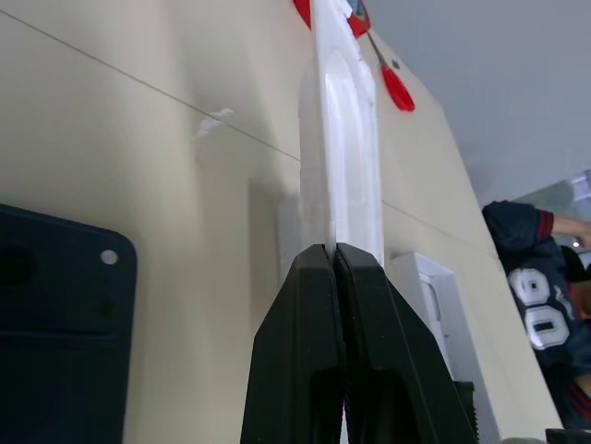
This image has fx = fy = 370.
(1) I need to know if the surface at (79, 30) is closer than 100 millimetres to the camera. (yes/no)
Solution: no
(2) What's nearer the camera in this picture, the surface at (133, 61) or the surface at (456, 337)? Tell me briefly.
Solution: The surface at (133, 61) is closer to the camera.
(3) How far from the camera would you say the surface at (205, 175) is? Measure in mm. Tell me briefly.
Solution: 214 millimetres, roughly.
